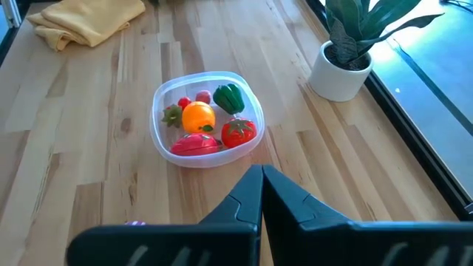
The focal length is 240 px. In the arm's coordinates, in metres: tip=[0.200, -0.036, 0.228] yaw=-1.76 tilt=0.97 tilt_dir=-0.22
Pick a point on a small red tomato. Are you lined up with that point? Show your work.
Small red tomato: at (239, 129)
Spot straight below the gripper: (240, 258)
Error right in the picture ≈ -0.004 m
Error up in the picture ≈ 0.173 m
Picture right, in the arm's axes = (cos(yaw), sin(yaw)) = (cos(-1.76), sin(-1.76)) = (-0.188, -0.982)
Picture up, in the arm's axes = (-sin(yaw), cos(yaw)) = (0.982, -0.188)
Move = error right · picture right + error up · picture up = -0.004 · (-0.188, -0.982) + 0.173 · (0.982, -0.188) = (0.171, -0.029) m
Goal = tip + move = (0.200, -0.036) + (0.171, -0.029) = (0.371, -0.065) m
Length of the move = √(0.171² + (-0.029)²) = 0.173 m
Lined up (within 0.02 m)? 0.173 ≥ 0.02, so no
